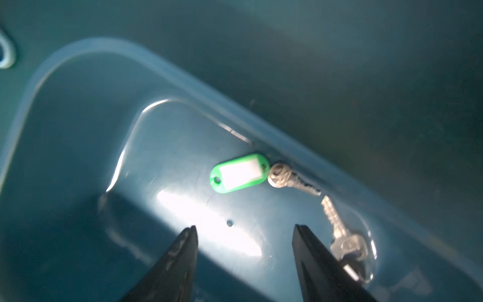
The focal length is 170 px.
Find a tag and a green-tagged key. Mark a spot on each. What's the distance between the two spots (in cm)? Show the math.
Tag: at (240, 173), depth ≈ 13.0 cm
Green-tagged key: at (258, 173), depth ≈ 12.8 cm
Difference in the image plane ≈ 1.4 cm
Depth difference = 13.0 - 12.8 = 0.2 cm
Straight-line distance = √(difference in the image plane² + depth difference²) = √(1.4² + 0.2²) = 1.4 cm
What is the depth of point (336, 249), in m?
0.130
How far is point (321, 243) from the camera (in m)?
0.079
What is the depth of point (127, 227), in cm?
14.3
